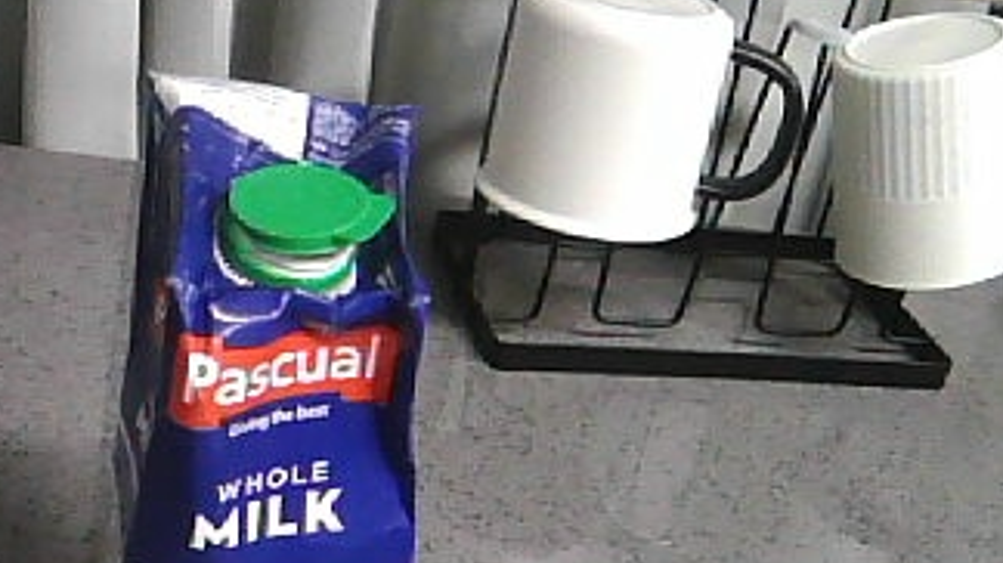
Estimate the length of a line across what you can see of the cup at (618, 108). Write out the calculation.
Physical size ≈ 12.6 cm
Endpoints: (502, 81), (792, 149)
Apparent size = √((792 − 502)² + (149 − 81)²) = 298 px
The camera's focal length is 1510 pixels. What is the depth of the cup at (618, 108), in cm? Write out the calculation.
Depth = focal length × physical size / apparent size = 1510 × 12.6 / 298 = 63.8 cm
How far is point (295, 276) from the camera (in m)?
0.32
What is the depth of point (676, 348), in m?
0.68
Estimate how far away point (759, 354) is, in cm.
71.8
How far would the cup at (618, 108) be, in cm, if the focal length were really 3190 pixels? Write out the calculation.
Depth = focal length × physical size / apparent size = 3190 × 12.6 / 298 = 134.9 cm
